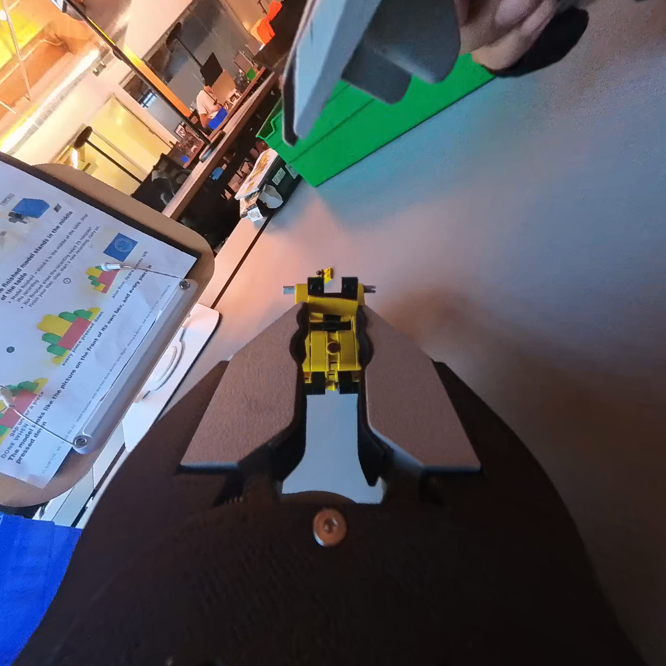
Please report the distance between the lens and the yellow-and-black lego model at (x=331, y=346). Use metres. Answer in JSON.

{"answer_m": 0.139}

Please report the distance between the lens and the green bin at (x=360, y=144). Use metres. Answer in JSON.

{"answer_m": 0.356}

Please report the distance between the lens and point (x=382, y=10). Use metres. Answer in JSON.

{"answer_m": 0.102}

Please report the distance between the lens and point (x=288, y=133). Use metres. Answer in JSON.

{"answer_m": 0.132}

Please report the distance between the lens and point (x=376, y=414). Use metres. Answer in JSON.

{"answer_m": 0.076}

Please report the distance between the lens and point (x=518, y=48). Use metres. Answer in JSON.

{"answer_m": 0.143}

